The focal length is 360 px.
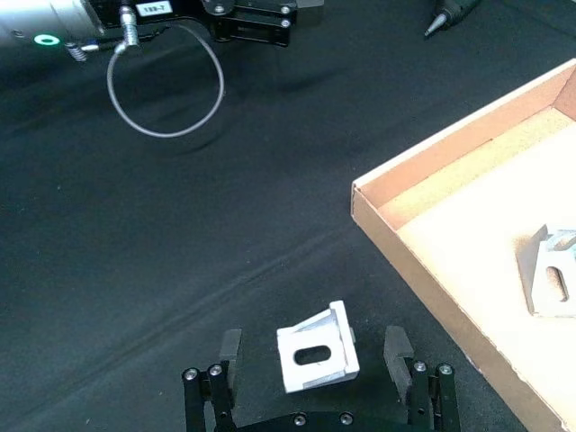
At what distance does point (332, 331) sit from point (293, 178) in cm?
12.3

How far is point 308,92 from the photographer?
32.5 centimetres

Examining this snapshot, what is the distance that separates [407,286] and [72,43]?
276 millimetres

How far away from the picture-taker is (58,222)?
0.901 feet

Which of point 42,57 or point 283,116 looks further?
point 42,57

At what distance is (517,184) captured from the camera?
0.253 meters

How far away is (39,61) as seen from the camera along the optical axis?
0.387m

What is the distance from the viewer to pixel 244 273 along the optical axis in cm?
24.0

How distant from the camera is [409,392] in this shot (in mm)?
127

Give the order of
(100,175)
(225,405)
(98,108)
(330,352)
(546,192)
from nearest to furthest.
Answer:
(225,405) < (330,352) < (546,192) < (100,175) < (98,108)

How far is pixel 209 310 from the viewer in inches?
9.00

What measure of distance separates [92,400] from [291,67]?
0.312m

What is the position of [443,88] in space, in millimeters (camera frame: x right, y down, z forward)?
(138, -114, 313)

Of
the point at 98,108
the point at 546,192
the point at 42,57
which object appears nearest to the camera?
the point at 546,192

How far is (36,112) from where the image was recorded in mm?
343

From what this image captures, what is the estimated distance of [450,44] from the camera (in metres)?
0.342

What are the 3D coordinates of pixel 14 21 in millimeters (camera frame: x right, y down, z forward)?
(-164, -118, 212)

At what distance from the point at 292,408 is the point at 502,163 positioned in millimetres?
226

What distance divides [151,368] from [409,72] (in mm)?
320

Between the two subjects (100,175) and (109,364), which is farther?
(100,175)

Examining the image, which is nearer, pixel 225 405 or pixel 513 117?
pixel 225 405

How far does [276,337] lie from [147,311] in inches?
3.46

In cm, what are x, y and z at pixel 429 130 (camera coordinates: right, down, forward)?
(11.7, -7.1, 29.0)
